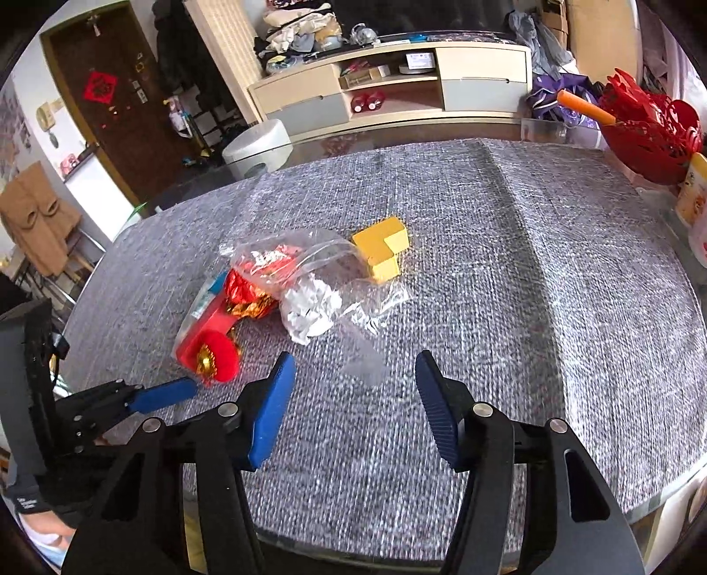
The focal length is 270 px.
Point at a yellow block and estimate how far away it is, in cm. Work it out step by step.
Location: (385, 250)
Edges: (373, 223), (399, 275)
Size in pixels = sqrt((399 - 373)^2 + (275 - 223)^2) = 58 px
Physical size: about 4.4 cm
Distance = focal length * physical size / size in pixels = 270 * 4.4 / 58 = 20.5 cm
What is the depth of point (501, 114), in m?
1.01
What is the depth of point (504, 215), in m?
0.20
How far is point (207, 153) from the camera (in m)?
1.75
